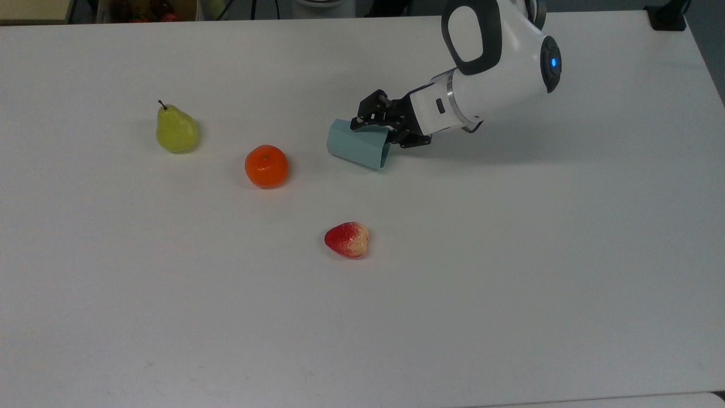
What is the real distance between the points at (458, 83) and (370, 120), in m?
0.183
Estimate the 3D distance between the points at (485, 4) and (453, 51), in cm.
7.3
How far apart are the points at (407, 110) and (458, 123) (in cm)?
9.3
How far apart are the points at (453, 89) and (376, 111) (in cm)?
16.5
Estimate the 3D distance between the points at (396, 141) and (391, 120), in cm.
7.1
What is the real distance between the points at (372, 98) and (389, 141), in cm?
11.1
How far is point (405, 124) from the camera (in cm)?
83.9
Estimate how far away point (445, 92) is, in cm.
72.4
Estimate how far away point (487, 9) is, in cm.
64.7
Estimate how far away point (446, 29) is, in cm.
68.7
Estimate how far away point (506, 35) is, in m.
0.653
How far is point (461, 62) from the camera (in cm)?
68.9
